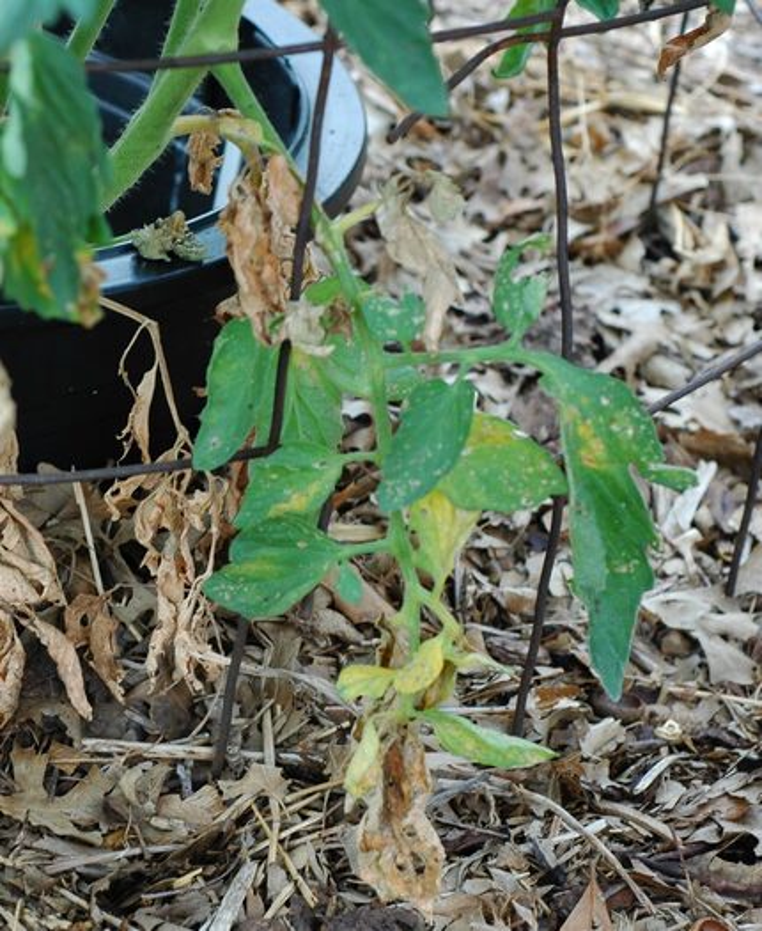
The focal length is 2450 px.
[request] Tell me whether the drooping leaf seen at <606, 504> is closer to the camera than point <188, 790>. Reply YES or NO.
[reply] YES
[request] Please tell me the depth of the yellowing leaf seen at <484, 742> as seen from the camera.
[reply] 94.0 centimetres
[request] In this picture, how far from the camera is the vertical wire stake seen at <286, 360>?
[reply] 94.2 centimetres
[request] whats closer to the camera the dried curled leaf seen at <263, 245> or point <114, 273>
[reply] the dried curled leaf seen at <263, 245>
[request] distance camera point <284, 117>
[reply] 130.5 centimetres
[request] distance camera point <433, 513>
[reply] 91.9 centimetres
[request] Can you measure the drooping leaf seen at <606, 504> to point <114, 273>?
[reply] 29.9 centimetres
